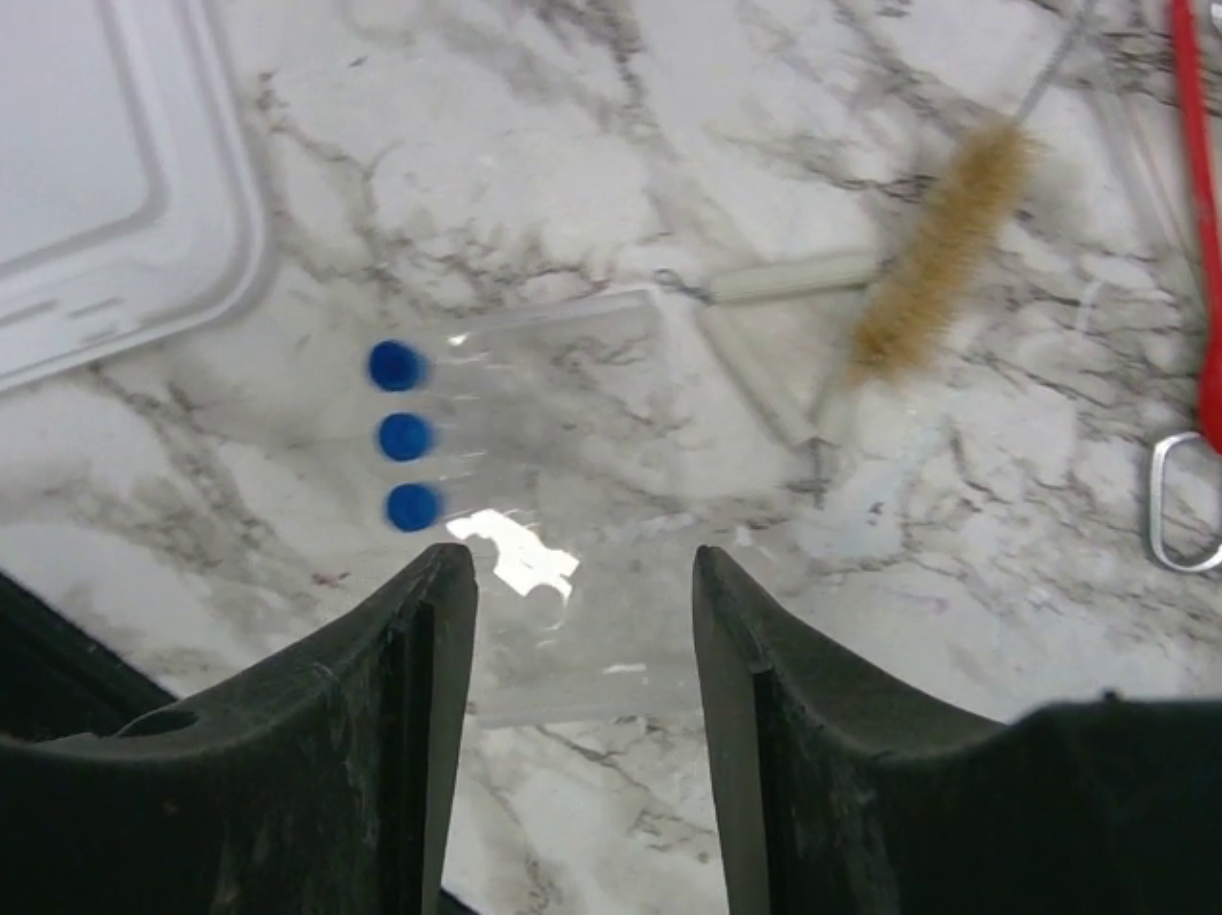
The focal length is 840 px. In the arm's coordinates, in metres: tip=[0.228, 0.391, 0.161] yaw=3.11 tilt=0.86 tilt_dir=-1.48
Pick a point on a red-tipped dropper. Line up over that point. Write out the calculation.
Red-tipped dropper: pixel (1201, 187)
Going straight down, the gripper lands at: (654, 504)
Gap right in the image ~ 0.173 m
Gap up in the image ~ 0.101 m
Image right, in the arm's axes = (cos(yaw), sin(yaw)) = (cos(3.11), sin(3.11)) = (-1.000, 0.032)
Image up, in the arm's axes = (-sin(yaw), cos(yaw)) = (-0.032, -1.000)
Move = gap right * image right + gap up * image up = 0.173 * (-1.000, 0.032) + 0.101 * (-0.032, -1.000) = (-0.176, -0.095) m
Goal = tip + move = (0.228, 0.391) + (-0.176, -0.095) = (0.052, 0.296) m
Length of the move = sqrt((-0.176)**2 + (-0.095)**2) = 0.200 m
Lined up before the move (within 0.02 m)? 0.200 >= 0.02, so no
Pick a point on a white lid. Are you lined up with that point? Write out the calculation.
White lid: pixel (2, 167)
Going straight down, the gripper lands at: (654, 504)
Gap right in the image ~ -0.234 m
Gap up in the image ~ 0.124 m
Image right, in the arm's axes = (cos(yaw), sin(yaw)) = (cos(3.11), sin(3.11)) = (-1.000, 0.032)
Image up, in the arm's axes = (-sin(yaw), cos(yaw)) = (-0.032, -1.000)
Move = gap right * image right + gap up * image up = -0.234 * (-1.000, 0.032) + 0.124 * (-0.032, -1.000) = (0.230, -0.131) m
Goal = tip + move = (0.228, 0.391) + (0.230, -0.131) = (0.458, 0.260) m
Length of the move = sqrt(0.230**2 + (-0.131)**2) = 0.265 m
Lined up (within 0.02 m)? 0.265 >= 0.02, so no
